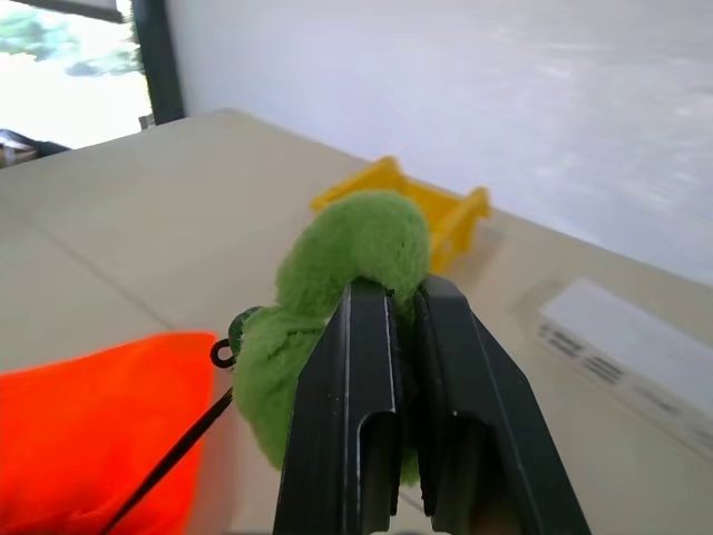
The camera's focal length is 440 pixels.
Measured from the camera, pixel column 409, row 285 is 9 cm away.
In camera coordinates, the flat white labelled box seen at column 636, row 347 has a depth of 34 cm.
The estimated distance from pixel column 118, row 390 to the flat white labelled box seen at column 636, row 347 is 38 cm.
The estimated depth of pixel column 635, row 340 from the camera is 35 cm.
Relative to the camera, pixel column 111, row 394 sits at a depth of 28 cm.
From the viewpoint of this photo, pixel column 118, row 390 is 29 cm away.
